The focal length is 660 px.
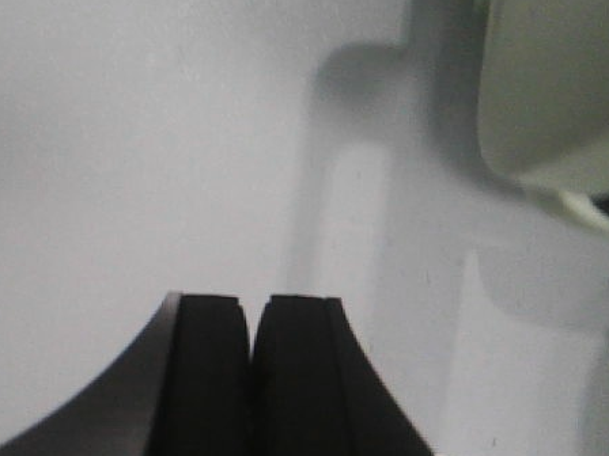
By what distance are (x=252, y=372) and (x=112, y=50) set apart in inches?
9.08

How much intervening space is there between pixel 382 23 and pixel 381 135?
0.055 meters

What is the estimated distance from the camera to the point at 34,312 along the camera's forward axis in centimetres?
27.9

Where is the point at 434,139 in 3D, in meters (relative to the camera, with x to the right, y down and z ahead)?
(0.062, -0.043, 0.323)

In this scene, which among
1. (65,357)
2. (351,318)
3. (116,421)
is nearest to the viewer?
(116,421)

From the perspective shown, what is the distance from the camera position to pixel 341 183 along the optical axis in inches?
12.30

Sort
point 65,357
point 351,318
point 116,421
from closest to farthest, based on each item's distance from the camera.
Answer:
1. point 116,421
2. point 65,357
3. point 351,318

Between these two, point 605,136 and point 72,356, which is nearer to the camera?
point 605,136

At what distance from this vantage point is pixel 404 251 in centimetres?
31.6

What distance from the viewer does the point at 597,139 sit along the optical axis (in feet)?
0.537

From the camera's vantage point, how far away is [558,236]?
0.332 m

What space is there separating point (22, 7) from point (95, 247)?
11.2cm

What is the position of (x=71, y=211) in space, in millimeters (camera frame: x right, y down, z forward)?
(-102, -7, 285)

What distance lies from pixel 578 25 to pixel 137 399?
0.153 meters

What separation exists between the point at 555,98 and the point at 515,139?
0.078 ft

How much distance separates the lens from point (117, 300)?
28.7 cm

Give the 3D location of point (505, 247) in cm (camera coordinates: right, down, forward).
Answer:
(9.5, 0.9, 32.7)

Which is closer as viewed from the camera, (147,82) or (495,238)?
(147,82)

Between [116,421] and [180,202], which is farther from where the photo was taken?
[180,202]

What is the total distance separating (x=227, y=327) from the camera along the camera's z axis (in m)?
0.105

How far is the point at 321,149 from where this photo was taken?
311 millimetres

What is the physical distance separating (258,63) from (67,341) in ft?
0.496

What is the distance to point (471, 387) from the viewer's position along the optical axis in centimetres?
31.8
